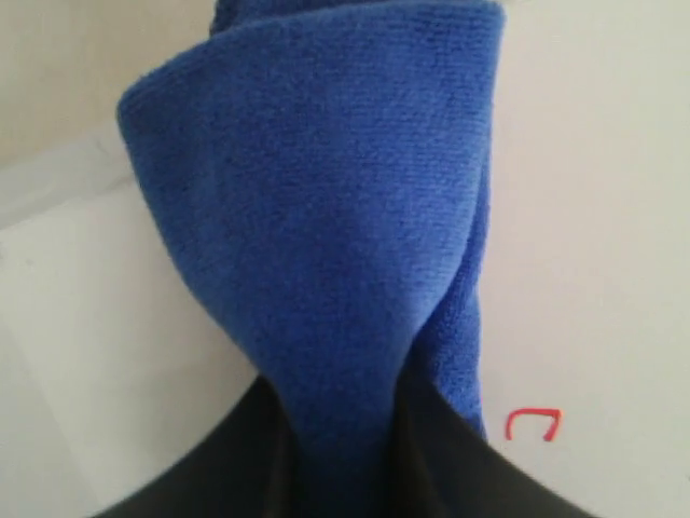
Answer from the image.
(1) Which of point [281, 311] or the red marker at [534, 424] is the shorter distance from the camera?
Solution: point [281, 311]
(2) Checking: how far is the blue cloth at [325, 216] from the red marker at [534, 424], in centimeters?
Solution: approximately 9.9 cm
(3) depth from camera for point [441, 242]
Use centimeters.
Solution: approximately 8.9 cm
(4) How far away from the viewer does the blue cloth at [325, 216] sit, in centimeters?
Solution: approximately 8.3 cm
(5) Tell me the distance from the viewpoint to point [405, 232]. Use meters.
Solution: approximately 0.086 m
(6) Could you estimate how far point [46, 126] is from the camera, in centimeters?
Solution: approximately 14.0 cm
